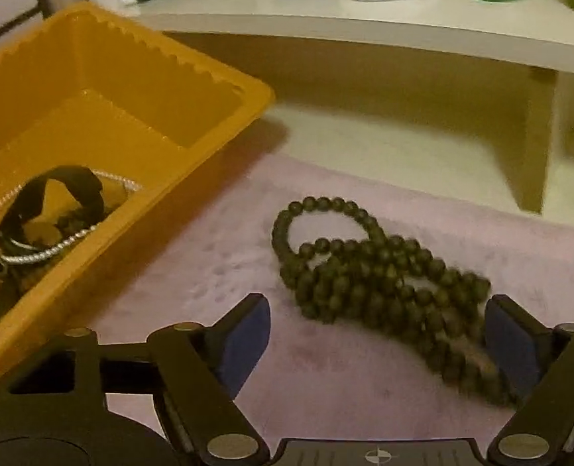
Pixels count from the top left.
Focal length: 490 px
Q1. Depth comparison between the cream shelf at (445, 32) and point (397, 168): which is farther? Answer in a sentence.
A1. That's point (397, 168).

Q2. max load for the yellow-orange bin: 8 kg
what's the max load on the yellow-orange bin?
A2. The bin's max load is 8 kg.

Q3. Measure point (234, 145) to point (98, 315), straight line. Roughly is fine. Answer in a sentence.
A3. It comes to 16 cm.

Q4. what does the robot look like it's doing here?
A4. It seems to be going for the dark beaded strand, maybe to put it in the bin.

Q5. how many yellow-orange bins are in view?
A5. just one

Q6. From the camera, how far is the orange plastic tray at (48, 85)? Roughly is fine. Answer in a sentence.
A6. I'd say 35 cm.

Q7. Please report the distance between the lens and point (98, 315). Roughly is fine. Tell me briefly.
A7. Somewhere near 25 cm.

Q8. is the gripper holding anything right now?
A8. doesn't look like it, the jaws are open

